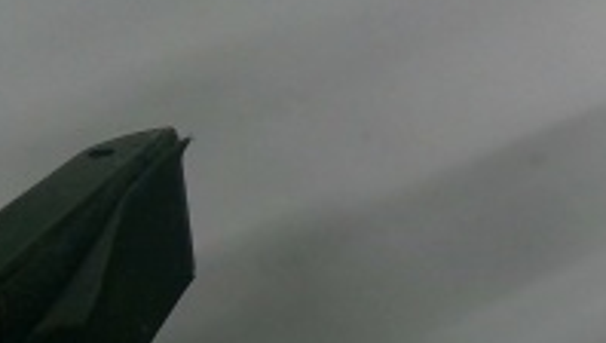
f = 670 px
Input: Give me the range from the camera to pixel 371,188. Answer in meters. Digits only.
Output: 0.125
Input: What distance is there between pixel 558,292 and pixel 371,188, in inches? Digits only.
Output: 1.6
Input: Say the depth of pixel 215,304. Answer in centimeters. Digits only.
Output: 12.7
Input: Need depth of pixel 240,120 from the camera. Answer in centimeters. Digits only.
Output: 12.8
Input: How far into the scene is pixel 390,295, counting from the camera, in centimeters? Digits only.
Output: 12.4
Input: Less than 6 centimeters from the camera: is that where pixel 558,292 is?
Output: Nope.
